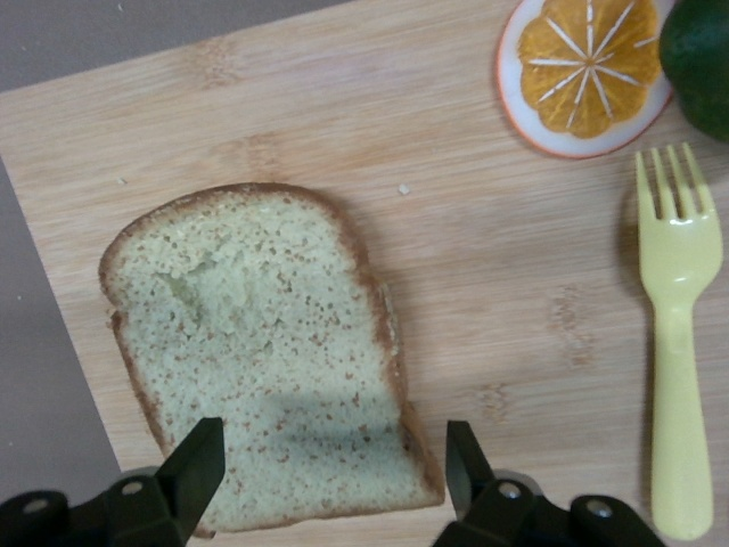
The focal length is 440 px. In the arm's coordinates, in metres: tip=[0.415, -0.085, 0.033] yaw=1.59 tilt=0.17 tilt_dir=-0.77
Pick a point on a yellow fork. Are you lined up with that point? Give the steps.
Yellow fork: at (678, 342)
Going straight down, the gripper lands at: (343, 418)
Gap right in the picture ~ 0.124 m
Gap up in the picture ~ 0.034 m
Picture right, in the arm's axes = (cos(yaw), sin(yaw)) = (cos(1.59), sin(1.59)) = (-0.019, 1.000)
Picture up, in the arm's axes = (-sin(yaw), cos(yaw)) = (-1.000, -0.019)
Move = gap right * picture right + gap up * picture up = 0.124 * (-0.019, 1.000) + 0.034 * (-1.000, -0.019) = (-0.036, 0.123) m
Goal = tip + move = (0.415, -0.085) + (-0.036, 0.123) = (0.379, 0.038) m
Distance to move = sqrt((-0.036)**2 + 0.123**2) = 0.128 m
Lined up (within 0.02 m)? 0.128 >= 0.02, so no
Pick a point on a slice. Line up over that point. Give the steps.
Slice: at (262, 353)
Going straight down, the gripper lands at: (343, 418)
Gap right in the picture ~ -0.032 m
Gap up in the picture ~ 0.026 m
Picture right, in the arm's axes = (cos(yaw), sin(yaw)) = (cos(1.59), sin(1.59)) = (-0.019, 1.000)
Picture up, in the arm's axes = (-sin(yaw), cos(yaw)) = (-1.000, -0.019)
Move = gap right * picture right + gap up * picture up = -0.032 * (-0.019, 1.000) + 0.026 * (-1.000, -0.019) = (-0.025, -0.032) m
Goal = tip + move = (0.415, -0.085) + (-0.025, -0.032) = (0.390, -0.117) m
Distance to move = sqrt((-0.025)**2 + (-0.032)**2) = 0.041 m
Lined up before moving (within 0.02 m)? 0.041 >= 0.02, so no
